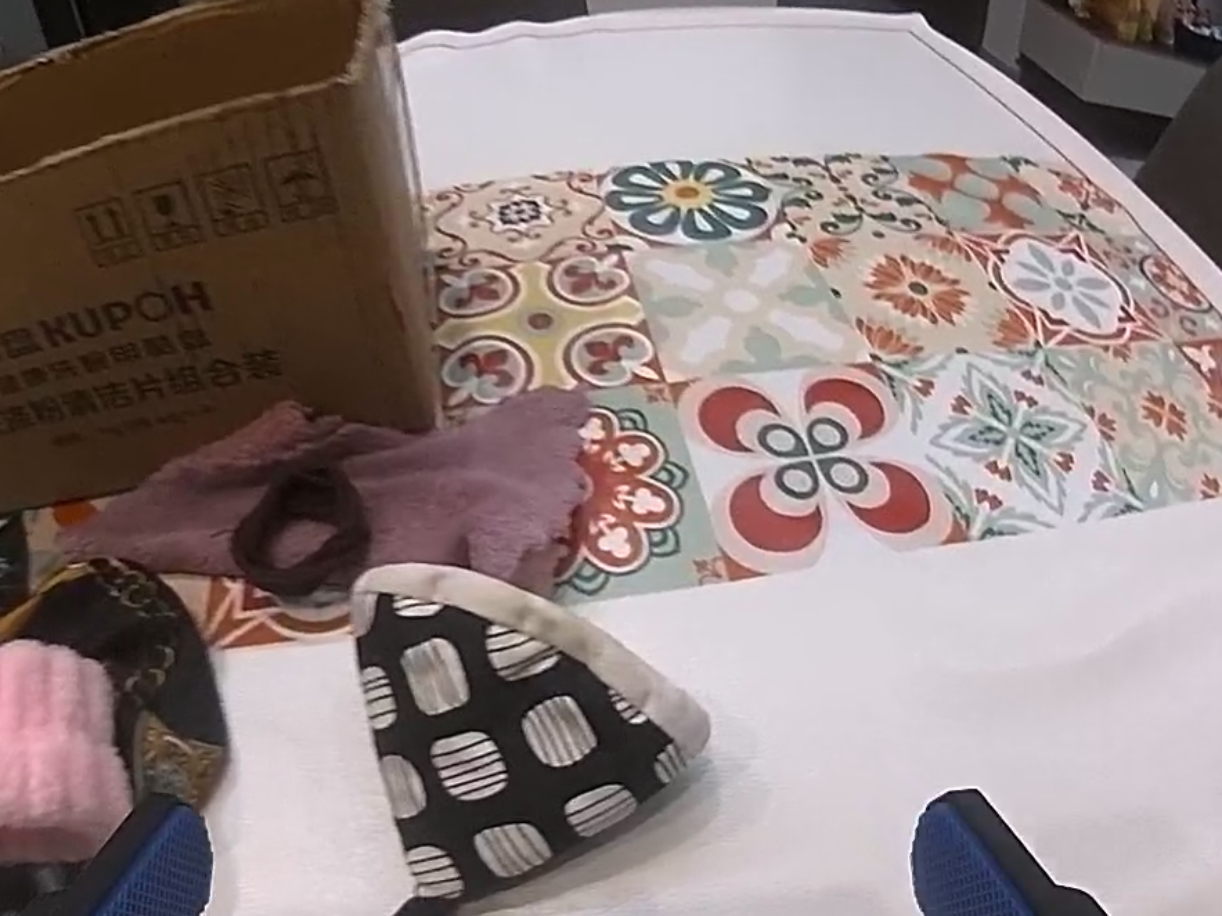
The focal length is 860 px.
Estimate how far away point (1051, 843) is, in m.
0.22
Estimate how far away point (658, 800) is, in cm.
23.9
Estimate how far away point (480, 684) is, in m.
0.21
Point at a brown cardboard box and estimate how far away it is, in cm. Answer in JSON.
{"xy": [159, 230], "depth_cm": 23.1}
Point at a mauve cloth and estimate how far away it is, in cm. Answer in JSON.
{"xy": [428, 511], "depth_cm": 29.3}
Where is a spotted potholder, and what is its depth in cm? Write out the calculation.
Position in the image: (521, 735)
Edges: (382, 774), (685, 764)
Span in the image = √((685 - 382)² + (774 - 764)²) = 303 px
True span ≈ 8.0 cm
Depth = focal length × true span / span in the image = 860 × 8.0 / 303 = 22.7 cm
